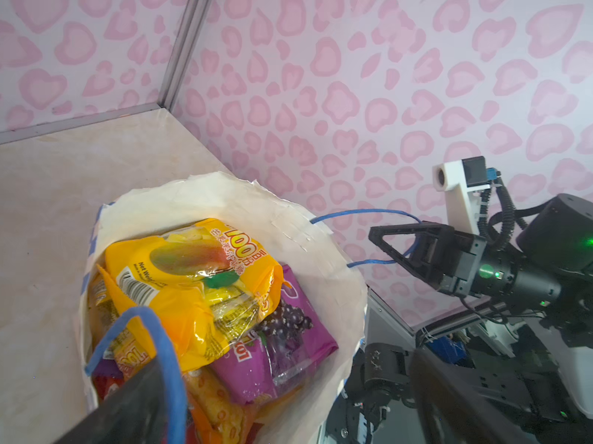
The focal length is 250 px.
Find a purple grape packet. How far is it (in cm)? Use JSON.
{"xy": [281, 352], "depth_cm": 27.6}
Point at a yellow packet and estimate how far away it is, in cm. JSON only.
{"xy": [200, 273], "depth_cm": 26.6}
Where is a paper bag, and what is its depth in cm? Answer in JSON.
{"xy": [148, 211], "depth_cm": 25.8}
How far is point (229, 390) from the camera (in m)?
0.25
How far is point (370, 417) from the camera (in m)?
0.52
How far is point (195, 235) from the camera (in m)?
0.30
